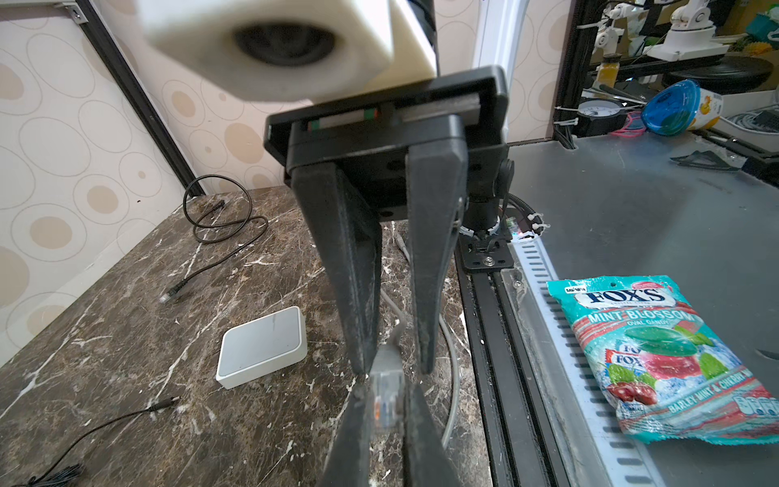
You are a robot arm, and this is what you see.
Q: what is distance of the black power lead at (74, 470) to the camera
Answer in a sentence.
A: The distance between the lens and the black power lead at (74, 470) is 286 millimeters.
Q: Set the gripper width for the small white box at (263, 345): how wide is it? Answer in a sentence.
A: The span of the small white box at (263, 345) from edge to edge is 74 millimeters.
Q: Give me the depth of the small white box at (263, 345). Answer in a sentence.
A: The small white box at (263, 345) has a depth from the camera of 342 millimeters.
Q: How far do you reckon the small white box at (263, 345) is from the black power lead at (74, 470)? Answer in a sentence.
A: Between the small white box at (263, 345) and the black power lead at (74, 470), the distance is 211 millimeters.
